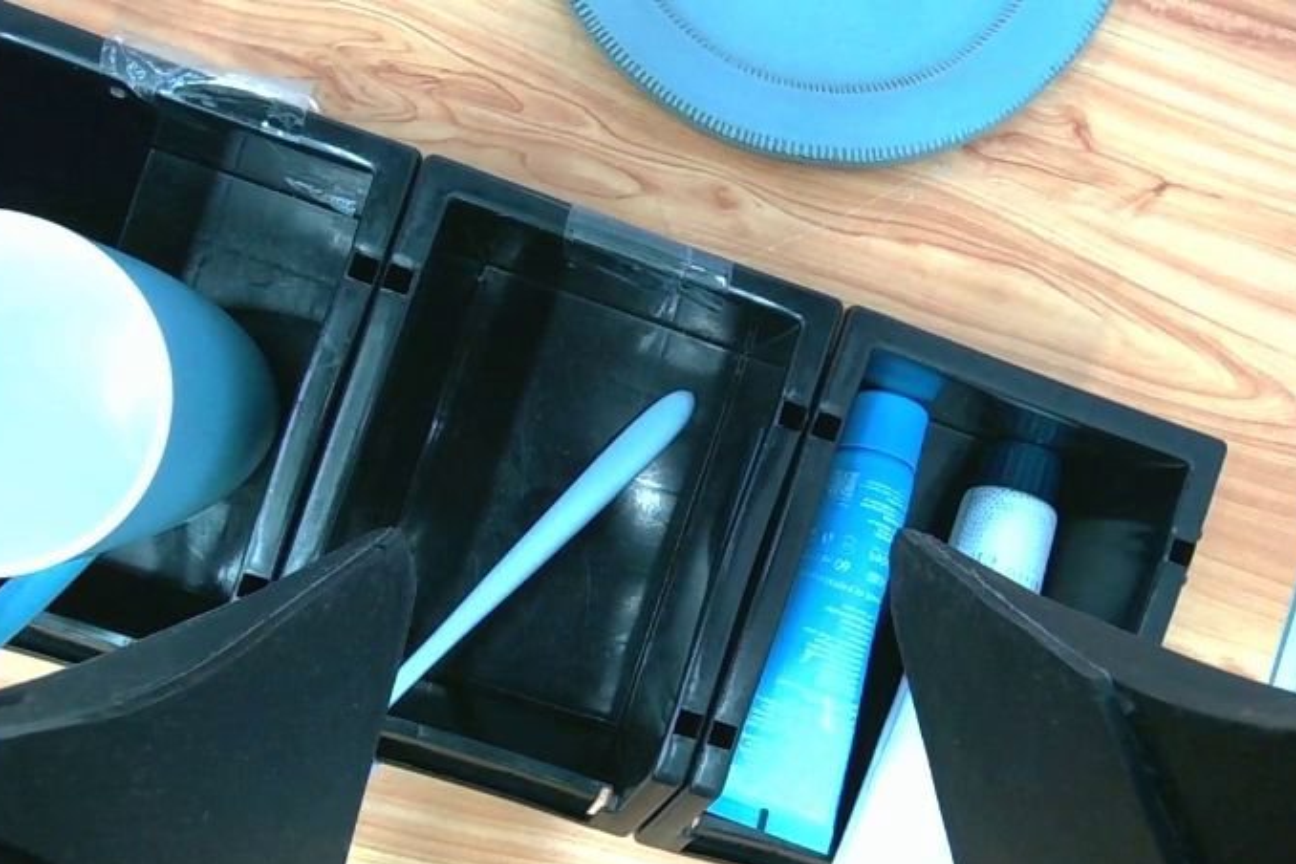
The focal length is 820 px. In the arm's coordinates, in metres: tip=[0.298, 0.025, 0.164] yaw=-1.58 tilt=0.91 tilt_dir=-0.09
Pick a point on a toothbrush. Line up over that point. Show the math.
Toothbrush: pixel (559, 515)
Spot straight below the gripper: (600, 517)
Gap right in the image ~ -0.013 m
Gap up in the image ~ 0.002 m
Image right, in the arm's axes = (cos(yaw), sin(yaw)) = (cos(-1.58), sin(-1.58)) = (-0.009, -1.000)
Image up, in the arm's axes = (-sin(yaw), cos(yaw)) = (1.000, -0.009)
Move = gap right * image right + gap up * image up = -0.013 * (-0.009, -1.000) + 0.002 * (1.000, -0.009) = (0.002, 0.013) m
Goal = tip + move = (0.298, 0.025) + (0.002, 0.013) = (0.300, 0.038) m
Distance to move = sqrt(0.002**2 + 0.013**2) = 0.013 m
Lined up already (within 0.02 m)? 0.013 < 0.02, so yes
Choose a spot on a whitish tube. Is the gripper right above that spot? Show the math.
Whitish tube: pixel (998, 536)
Spot straight below the gripper: (600, 517)
Gap right in the image ~ 0.133 m
Gap up in the image ~ -0.007 m
Image right, in the arm's axes = (cos(yaw), sin(yaw)) = (cos(-1.58), sin(-1.58)) = (-0.009, -1.000)
Image up, in the arm's axes = (-sin(yaw), cos(yaw)) = (1.000, -0.009)
Move = gap right * image right + gap up * image up = 0.133 * (-0.009, -1.000) + (-0.007) * (1.000, -0.009) = (-0.008, -0.133) m
Goal = tip + move = (0.298, 0.025) + (-0.008, -0.133) = (0.290, -0.108) m
Distance to move = sqrt((-0.008)**2 + (-0.133)**2) = 0.133 m
Lined up (within 0.02 m)? 0.133 >= 0.02, so no
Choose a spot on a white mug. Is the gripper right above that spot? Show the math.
White mug: pixel (23, 383)
Spot straight below the gripper: (600, 517)
Gap right in the image ~ -0.135 m
Gap up in the image ~ 0.037 m
Image right, in the arm's axes = (cos(yaw), sin(yaw)) = (cos(-1.58), sin(-1.58)) = (-0.009, -1.000)
Image up, in the arm's axes = (-sin(yaw), cos(yaw)) = (1.000, -0.009)
Move = gap right * image right + gap up * image up = -0.135 * (-0.009, -1.000) + 0.037 * (1.000, -0.009) = (0.038, 0.135) m
Goal = tip + move = (0.298, 0.025) + (0.038, 0.135) = (0.336, 0.160) m
Distance to move = sqrt(0.038**2 + 0.135**2) = 0.140 m
Lined up (within 0.02 m)? 0.140 >= 0.02, so no
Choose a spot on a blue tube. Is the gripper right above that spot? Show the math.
Blue tube: pixel (836, 612)
Spot straight below the gripper: (600, 517)
Gap right in the image ~ 0.075 m
Gap up in the image ~ -0.030 m
Image right, in the arm's axes = (cos(yaw), sin(yaw)) = (cos(-1.58), sin(-1.58)) = (-0.009, -1.000)
Image up, in the arm's axes = (-sin(yaw), cos(yaw)) = (1.000, -0.009)
Move = gap right * image right + gap up * image up = 0.075 * (-0.009, -1.000) + (-0.030) * (1.000, -0.009) = (-0.031, -0.075) m
Goal = tip + move = (0.298, 0.025) + (-0.031, -0.075) = (0.267, -0.050) m
Distance to move = sqrt((-0.031)**2 + (-0.075)**2) = 0.081 m
Lined up (within 0.02 m)? 0.081 >= 0.02, so no
